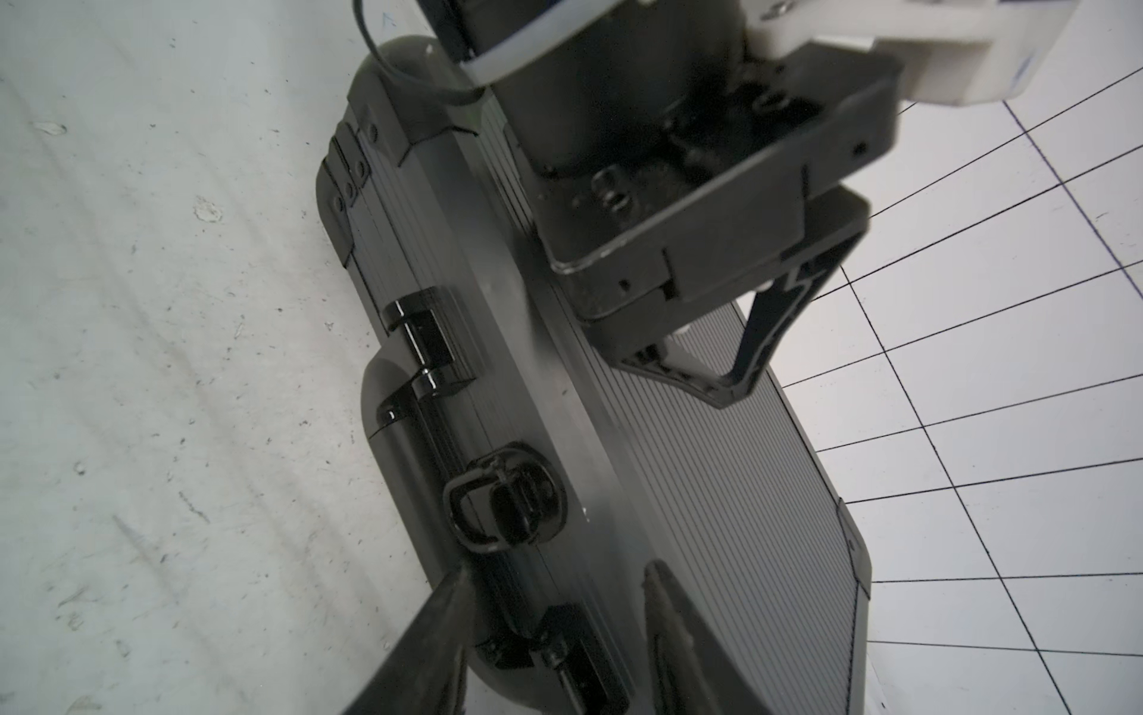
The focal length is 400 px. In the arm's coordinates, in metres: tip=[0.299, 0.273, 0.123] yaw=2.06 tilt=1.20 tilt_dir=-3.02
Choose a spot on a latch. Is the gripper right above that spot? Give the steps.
Latch: pixel (507, 501)
Spot straight below the gripper: (381, 609)
Error right in the picture ≈ 0.004 m
Error up in the picture ≈ 0.024 m
Picture right, in the arm's axes = (cos(yaw), sin(yaw)) = (cos(2.06), sin(2.06)) = (-0.470, 0.883)
Picture up, in the arm's axes = (-sin(yaw), cos(yaw)) = (-0.883, -0.470)
Move = error right × picture right + error up × picture up = 0.004 × (-0.470, 0.883) + 0.024 × (-0.883, -0.470) = (-0.023, -0.008) m
Target = tip + move = (0.299, 0.273) + (-0.023, -0.008) = (0.276, 0.265) m
Distance to move = √((-0.023)² + (-0.008)²) = 0.024 m
Lined up (within 0.02 m)? 0.024 ≥ 0.02, so no
